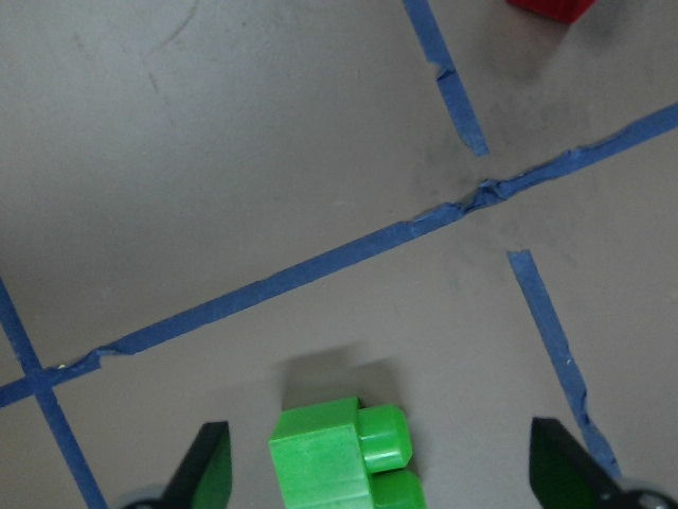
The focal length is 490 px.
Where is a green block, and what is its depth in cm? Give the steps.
Position in the image: (340, 453)
Opposite edges: (271, 453), (411, 453)
Apparent span = 411 − 271 = 140 px
True span ≈ 5.9 cm
Distance = focal length × true span / apparent span = 490 × 5.9 / 140 = 20.6 cm
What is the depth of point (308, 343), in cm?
23.6
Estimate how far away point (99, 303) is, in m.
0.243
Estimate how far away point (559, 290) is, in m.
0.224
